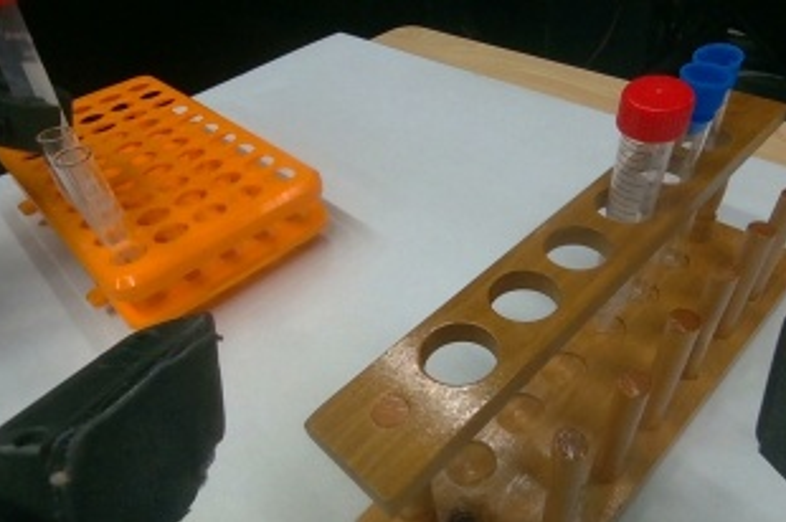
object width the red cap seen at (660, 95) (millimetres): 19
